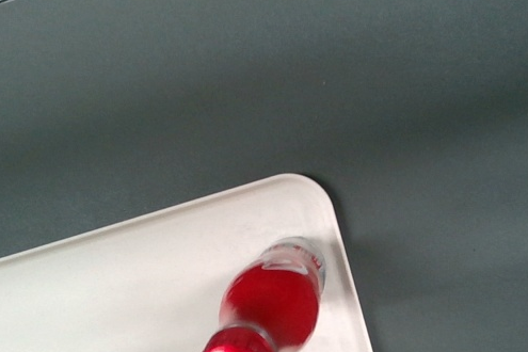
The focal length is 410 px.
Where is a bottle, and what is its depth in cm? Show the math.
Position in the image: (270, 302)
Edge pixels: (224, 294), (296, 351)
Size in the image = sqrt((296 - 224)**2 + (351 - 294)**2) = 92 px
True size ~ 4.4 cm
Distance from the camera = focal length * true size / size in the image = 410 * 4.4 / 92 = 19.6 cm
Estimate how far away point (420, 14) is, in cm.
29.1
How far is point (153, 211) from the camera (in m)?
0.321
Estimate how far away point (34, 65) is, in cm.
31.8
